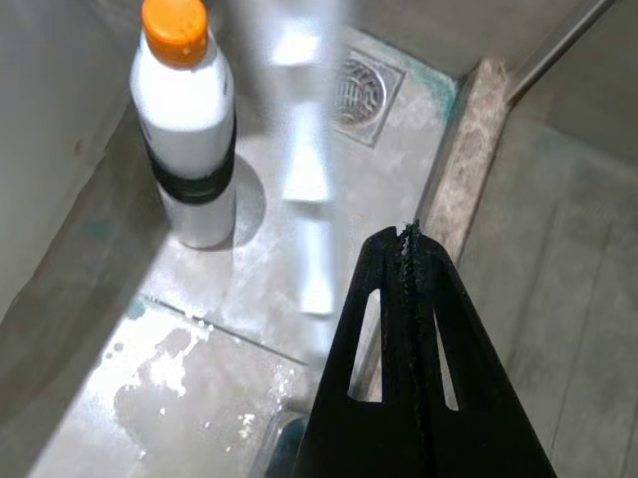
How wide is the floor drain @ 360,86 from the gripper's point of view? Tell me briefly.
The floor drain @ 360,86 is roughly 2.1in across.
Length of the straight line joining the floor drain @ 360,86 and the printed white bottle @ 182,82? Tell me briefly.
As the crow flies, the floor drain @ 360,86 to the printed white bottle @ 182,82 is 13.4in.
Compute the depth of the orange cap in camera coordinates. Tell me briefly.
The range from the camera to the orange cap is 10.1in.
